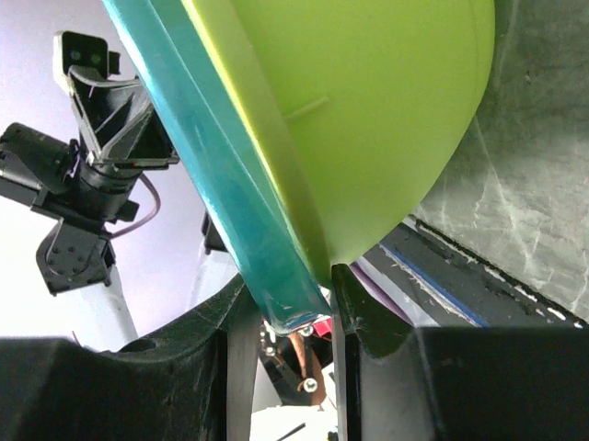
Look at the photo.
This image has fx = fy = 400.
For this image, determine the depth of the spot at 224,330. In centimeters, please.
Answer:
8.1 cm
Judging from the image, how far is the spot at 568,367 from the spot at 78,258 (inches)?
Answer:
18.1 in
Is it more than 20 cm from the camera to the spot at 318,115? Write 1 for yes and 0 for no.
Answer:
0
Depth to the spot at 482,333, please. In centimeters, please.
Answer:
3.3 cm
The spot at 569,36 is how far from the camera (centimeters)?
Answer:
10.6 cm
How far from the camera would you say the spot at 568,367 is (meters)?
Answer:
0.031 m
